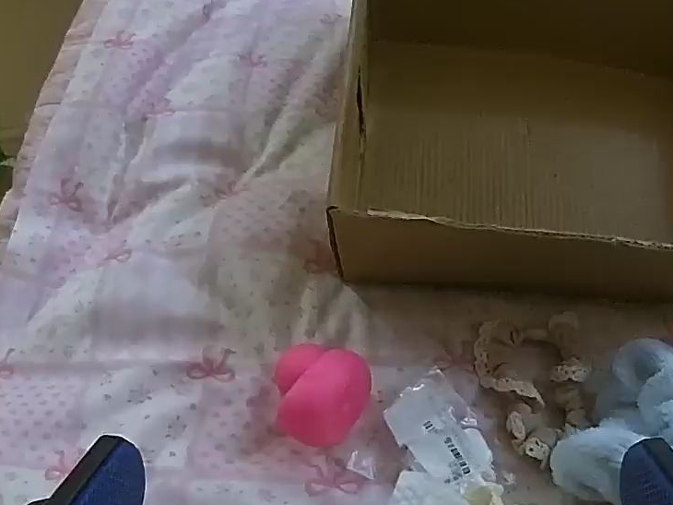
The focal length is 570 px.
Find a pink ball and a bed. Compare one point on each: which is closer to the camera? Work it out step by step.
Pink ball: pixel (320, 393), depth ≈ 22.9 cm
Bed: pixel (205, 89), depth ≈ 38.3 cm
Depths: 22.9 < 38.3
Answer: pink ball
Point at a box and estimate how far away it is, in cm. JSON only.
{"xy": [583, 126], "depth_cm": 35.6}
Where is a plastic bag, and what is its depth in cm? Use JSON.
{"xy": [435, 430], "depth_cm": 25.1}
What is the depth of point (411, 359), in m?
0.28
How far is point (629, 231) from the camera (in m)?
0.33
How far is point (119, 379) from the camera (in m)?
0.26
